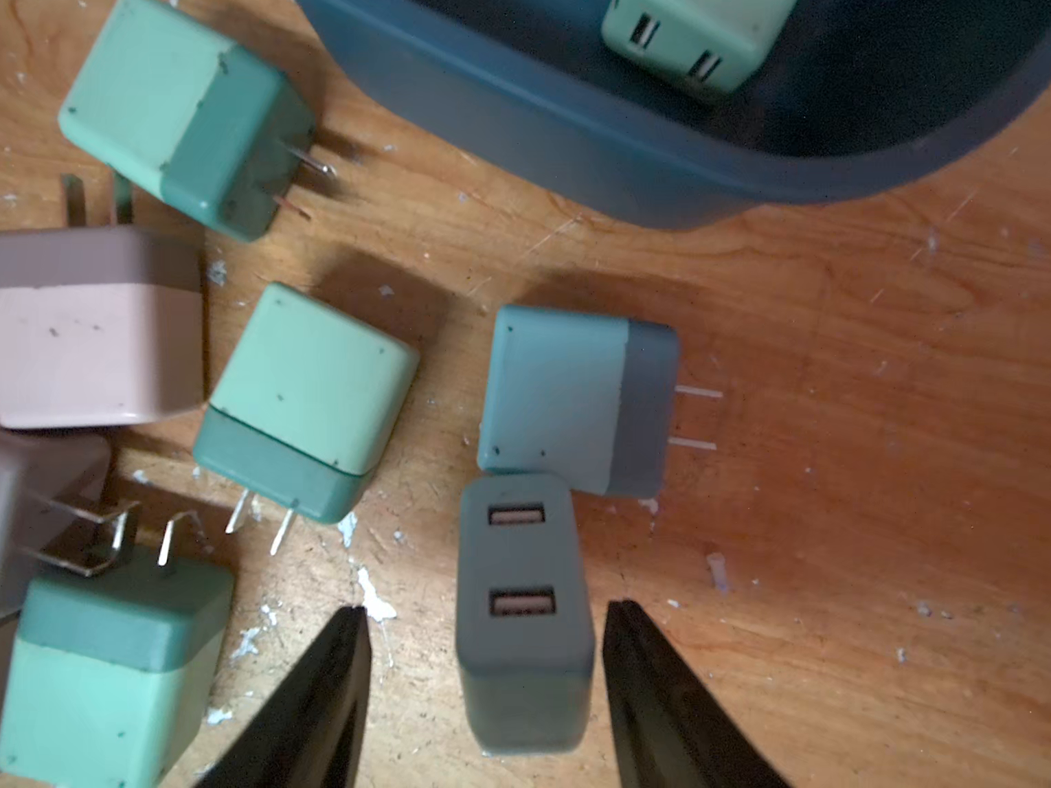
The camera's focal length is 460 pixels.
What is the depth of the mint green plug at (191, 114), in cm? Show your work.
Physical size ~ 3.9 cm
Edge pixels: (149, 191), (232, 41)
Size in the image = sqrt((232 - 149)**2 + (191 - 41)**2) = 171 px
Distance = focal length * physical size / size in the image = 460 * 3.9 / 171 = 10.5 cm
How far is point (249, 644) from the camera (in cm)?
13.8
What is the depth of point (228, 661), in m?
0.14
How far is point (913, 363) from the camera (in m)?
0.14
